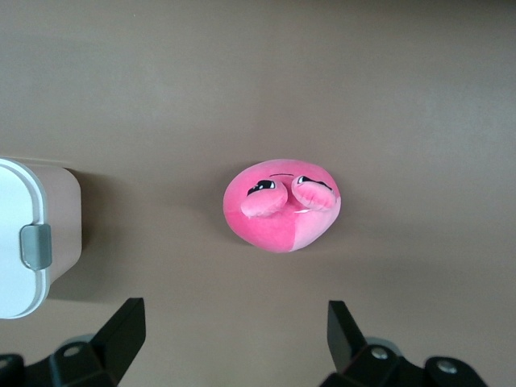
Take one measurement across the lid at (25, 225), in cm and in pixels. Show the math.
True span ≈ 21.3 cm
Opposite edges: (25, 167), (25, 314)
Span in pixels = 314 - 167 = 147 px
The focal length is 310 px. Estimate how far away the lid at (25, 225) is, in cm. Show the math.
Depth = focal length · true span / span in pixels = 310 · 21.3 / 147 = 44.9 cm
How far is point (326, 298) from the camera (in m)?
0.602
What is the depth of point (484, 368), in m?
0.618
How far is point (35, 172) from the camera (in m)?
0.447
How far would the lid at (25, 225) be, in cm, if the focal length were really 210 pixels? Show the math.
Depth = focal length · true span / span in pixels = 210 · 21.3 / 147 = 30.4 cm
